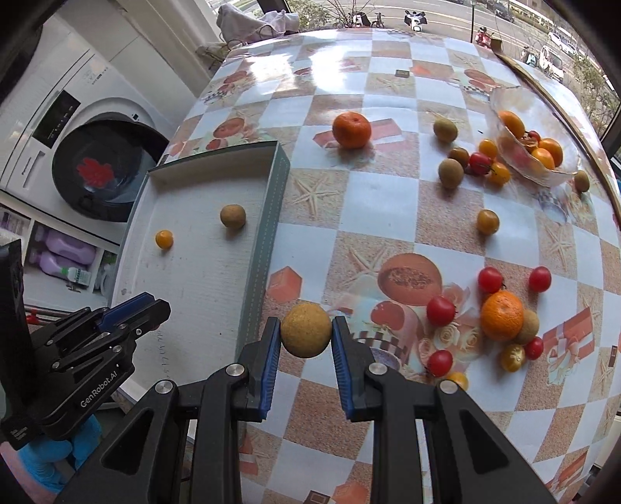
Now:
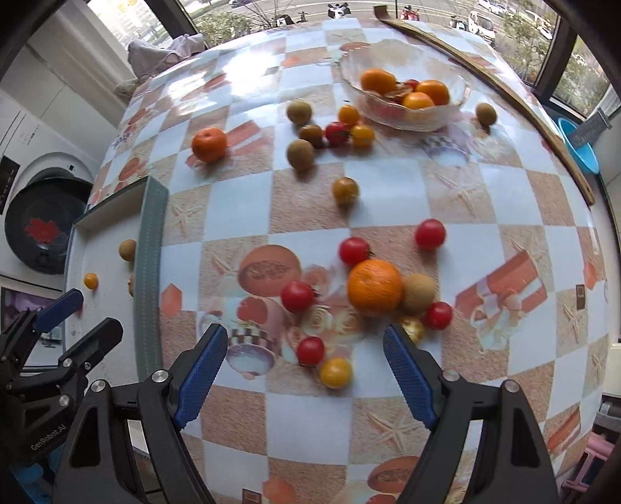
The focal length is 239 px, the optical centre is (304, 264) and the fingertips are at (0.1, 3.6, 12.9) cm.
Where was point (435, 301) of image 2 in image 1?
[536, 336]
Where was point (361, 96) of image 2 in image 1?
[504, 136]
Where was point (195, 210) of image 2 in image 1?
[328, 194]
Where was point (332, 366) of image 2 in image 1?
[455, 379]
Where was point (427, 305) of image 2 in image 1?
[531, 338]
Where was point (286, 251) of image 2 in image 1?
[430, 264]
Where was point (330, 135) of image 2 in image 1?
[474, 163]
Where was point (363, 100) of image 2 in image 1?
[502, 140]
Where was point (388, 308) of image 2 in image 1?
[512, 336]
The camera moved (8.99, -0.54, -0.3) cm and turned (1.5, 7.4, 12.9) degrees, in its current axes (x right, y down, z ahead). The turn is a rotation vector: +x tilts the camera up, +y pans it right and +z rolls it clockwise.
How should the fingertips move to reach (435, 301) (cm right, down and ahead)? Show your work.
In image 1: (536, 336)
Lens distortion: too large to triangulate
Depth by eye ≈ 15.3 cm
Right of the camera ≈ 9.5 cm
Down from the camera ≈ 2.6 cm
Offset = (right, down, depth) - fingertips = (9.5, 2.6, 15.3) - (0.1, 3.6, 12.9) = (9.4, -1.0, 2.4) cm
Is that point where the fingertips would close? no
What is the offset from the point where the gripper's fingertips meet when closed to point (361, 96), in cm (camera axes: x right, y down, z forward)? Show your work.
In image 1: (504, 136)
Lens distortion: too large to triangulate
Depth by eye ≈ 15.8 cm
Right of the camera ≈ 4.8 cm
Down from the camera ≈ -14.0 cm
Offset = (right, down, depth) - fingertips = (4.8, -14.0, 15.8) - (0.1, 3.6, 12.9) = (4.7, -17.6, 2.9) cm
Is that point where the fingertips would close? no
